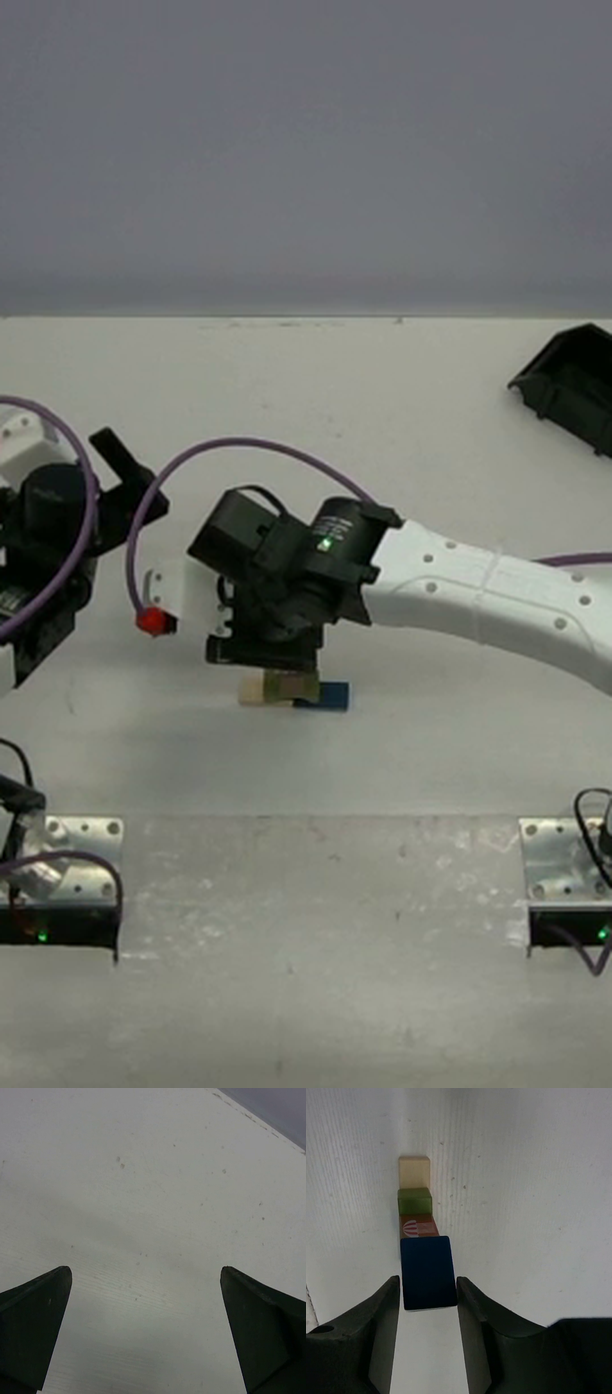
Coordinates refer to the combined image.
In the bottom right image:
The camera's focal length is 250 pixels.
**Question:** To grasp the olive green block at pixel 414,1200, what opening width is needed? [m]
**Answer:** 0.029 meters

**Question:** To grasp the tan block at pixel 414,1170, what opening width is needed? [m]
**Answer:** 0.029 meters

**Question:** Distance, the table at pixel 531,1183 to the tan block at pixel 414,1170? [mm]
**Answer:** 127 millimeters

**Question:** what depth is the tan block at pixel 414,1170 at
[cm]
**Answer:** 23.4 centimeters

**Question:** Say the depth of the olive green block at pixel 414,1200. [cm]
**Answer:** 21.6 centimeters

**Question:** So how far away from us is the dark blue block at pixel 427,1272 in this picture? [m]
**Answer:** 0.141 meters

